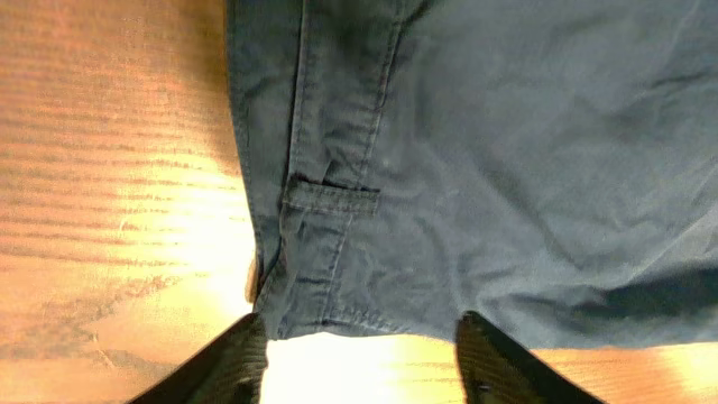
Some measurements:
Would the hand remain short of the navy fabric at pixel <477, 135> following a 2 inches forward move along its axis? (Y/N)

Y.

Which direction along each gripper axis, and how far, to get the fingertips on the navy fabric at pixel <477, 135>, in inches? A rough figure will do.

It's 2 inches right, 1 inch up and 4 inches forward.

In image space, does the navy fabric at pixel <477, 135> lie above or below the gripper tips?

The navy fabric at pixel <477, 135> appears above the gripper tips in the picture.

